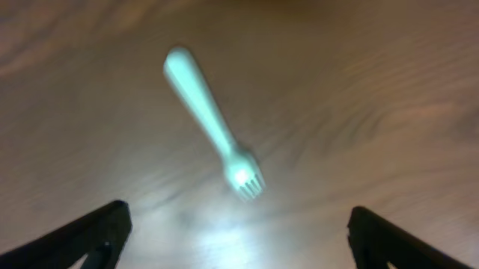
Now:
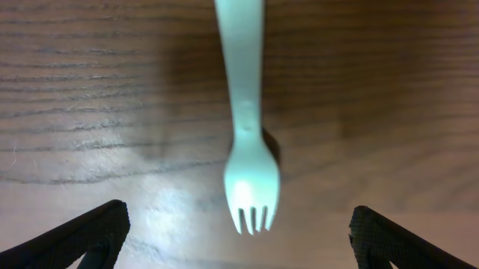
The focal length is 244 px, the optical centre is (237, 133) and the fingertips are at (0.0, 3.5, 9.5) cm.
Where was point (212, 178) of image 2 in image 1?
[217, 181]
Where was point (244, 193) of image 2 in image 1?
[240, 177]
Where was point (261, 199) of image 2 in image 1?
[250, 176]
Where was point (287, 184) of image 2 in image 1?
[262, 162]
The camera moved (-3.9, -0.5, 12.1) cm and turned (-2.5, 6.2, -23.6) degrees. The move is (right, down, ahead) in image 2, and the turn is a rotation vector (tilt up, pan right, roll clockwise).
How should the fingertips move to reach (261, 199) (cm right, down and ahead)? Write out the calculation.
Match in image 1: (250, 176)
Lens distortion: small
Without the rotation = (250, 176) rotated by (2.5, -6.2, 23.6) degrees = (208, 162)
Disparity in x = 208 − 261 = -53 px
Pixels from centre = 208 − 237 = -29 px
Depth = (focal length × move right − pixels from centre × move ahead) ÷ disparity = (244 × (-3.9) − (-29) × 12.1) ÷ (-53) = (-951.6 − (-350.9)) ÷ (-53) = -600.7 ÷ (-53) = 11.3 cm
Right of the camera = (x − centre x) × depth ÷ focal length = (261 − 237) × 11.3 ÷ 244 = 1.1 cm
Down from the camera = (y − centre y) × depth ÷ focal length = (199 − 133) × 11.3 ÷ 244 = 3.1 cm
From the fingertips = (right, down, depth) − fingertips = (1.1, 3.1, 11.3) − (0.0, 3.5, 9.5) = (1.1, -0.4, 1.8) cm
Between the fingers? no
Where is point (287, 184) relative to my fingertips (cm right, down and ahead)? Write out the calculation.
Match in image 1: (262, 162)
Lens distortion: small
Without the rotation = (262, 162) rotated by (2.5, -6.2, 23.6) degrees = (225, 154)
Disparity in x = 225 − 287 = -62 px
Pixels from centre = 225 − 237 = -12 px
Depth = (focal length × move right − pixels from centre × move ahead) ÷ disparity = (244 × (-3.9) − (-12) × 12.1) ÷ (-62) = (-951.6 − (-145.2)) ÷ (-62) = -806.4 ÷ (-62) = 13.0 cm
Right of the camera = (x − centre x) × depth ÷ focal length = (287 − 237) × 13.0 ÷ 244 = 2.7 cm
Down from the camera = (y − centre y) × depth ÷ focal length = (184 − 133) × 13.0 ÷ 244 = 2.7 cm
From the fingertips = (right, down, depth) − fingertips = (2.7, 2.7, 13.0) − (0.0, 3.5, 9.5) = (2.7, -0.8, 3.5) cm
Between the fingers? no
